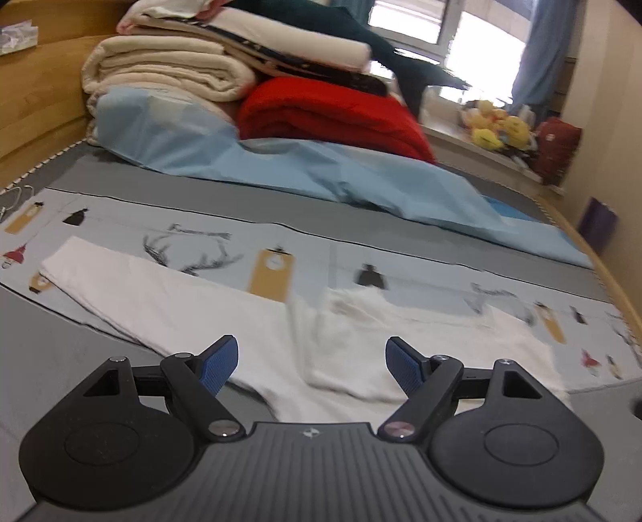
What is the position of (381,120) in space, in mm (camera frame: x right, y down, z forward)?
(164, -364, 651)

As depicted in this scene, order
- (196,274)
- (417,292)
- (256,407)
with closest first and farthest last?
(256,407)
(196,274)
(417,292)

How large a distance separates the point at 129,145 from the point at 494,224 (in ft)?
3.339

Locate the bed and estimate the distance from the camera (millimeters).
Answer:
[120,176], 609 millimeters

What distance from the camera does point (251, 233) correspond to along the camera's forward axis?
0.524 meters

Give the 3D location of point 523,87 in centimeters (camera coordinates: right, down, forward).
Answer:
(128.0, -112.0, 123.5)

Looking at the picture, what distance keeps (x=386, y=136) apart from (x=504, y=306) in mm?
480

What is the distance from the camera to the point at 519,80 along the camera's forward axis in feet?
4.094

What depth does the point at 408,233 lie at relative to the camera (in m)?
0.637

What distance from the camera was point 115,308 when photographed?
0.339m

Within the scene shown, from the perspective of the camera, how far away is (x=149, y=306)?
35.6cm

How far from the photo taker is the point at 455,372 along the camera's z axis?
0.283 feet

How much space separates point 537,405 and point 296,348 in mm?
319

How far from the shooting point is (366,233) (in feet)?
1.976

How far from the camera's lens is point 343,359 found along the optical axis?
0.361 m

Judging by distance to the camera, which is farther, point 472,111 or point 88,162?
point 472,111

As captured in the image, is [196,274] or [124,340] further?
[196,274]

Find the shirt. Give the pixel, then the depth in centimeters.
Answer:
(240, 321), 37.5 centimeters
